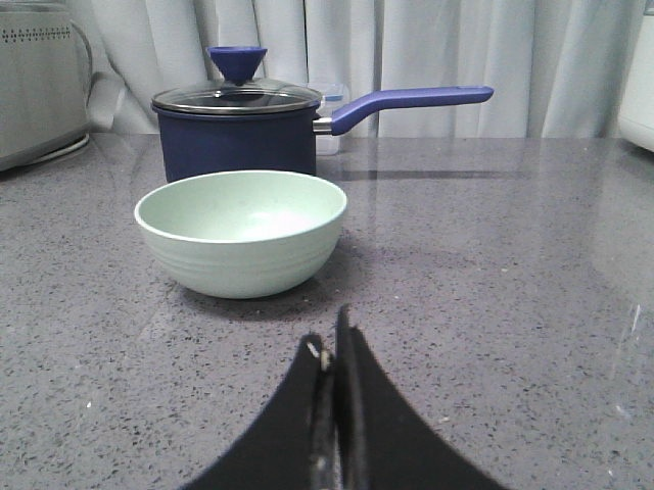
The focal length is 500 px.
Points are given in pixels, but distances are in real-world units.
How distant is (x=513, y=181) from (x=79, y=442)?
480mm

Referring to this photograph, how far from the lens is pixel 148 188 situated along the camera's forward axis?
0.533 m

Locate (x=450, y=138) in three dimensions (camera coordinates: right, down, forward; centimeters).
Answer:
(18.7, -14.0, 74.6)

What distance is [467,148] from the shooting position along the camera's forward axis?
68.7 centimetres

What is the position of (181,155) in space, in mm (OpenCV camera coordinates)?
(-133, -73, 471)

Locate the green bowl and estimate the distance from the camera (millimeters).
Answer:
(242, 231), 388 millimeters

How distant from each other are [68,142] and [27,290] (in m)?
0.397

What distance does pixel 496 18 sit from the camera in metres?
0.664

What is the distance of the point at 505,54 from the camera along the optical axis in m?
0.687

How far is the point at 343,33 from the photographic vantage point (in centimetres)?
70.8

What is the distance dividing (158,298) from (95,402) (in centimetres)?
9.6

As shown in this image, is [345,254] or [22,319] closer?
[22,319]

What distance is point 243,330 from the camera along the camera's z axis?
29.0 centimetres

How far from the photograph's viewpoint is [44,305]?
31.7 cm

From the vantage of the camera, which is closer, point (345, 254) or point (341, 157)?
point (345, 254)

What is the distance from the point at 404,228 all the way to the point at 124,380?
25.7cm

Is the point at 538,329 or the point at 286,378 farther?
the point at 538,329

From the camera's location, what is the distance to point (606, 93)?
712 millimetres
